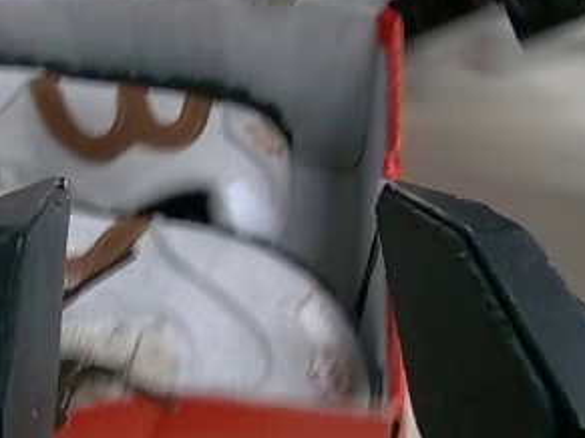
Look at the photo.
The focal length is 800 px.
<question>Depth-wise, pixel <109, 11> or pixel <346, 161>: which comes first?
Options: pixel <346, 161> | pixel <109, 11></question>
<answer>pixel <109, 11></answer>
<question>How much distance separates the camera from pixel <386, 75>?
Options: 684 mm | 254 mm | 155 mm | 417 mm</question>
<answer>254 mm</answer>
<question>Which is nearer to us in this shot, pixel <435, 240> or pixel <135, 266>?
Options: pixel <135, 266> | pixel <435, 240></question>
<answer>pixel <435, 240></answer>
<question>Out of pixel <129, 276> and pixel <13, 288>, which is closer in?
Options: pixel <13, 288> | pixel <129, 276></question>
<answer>pixel <13, 288></answer>
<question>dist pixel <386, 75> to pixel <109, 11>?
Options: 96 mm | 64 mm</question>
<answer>96 mm</answer>
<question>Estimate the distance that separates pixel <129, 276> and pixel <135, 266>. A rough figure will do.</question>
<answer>4 mm.</answer>
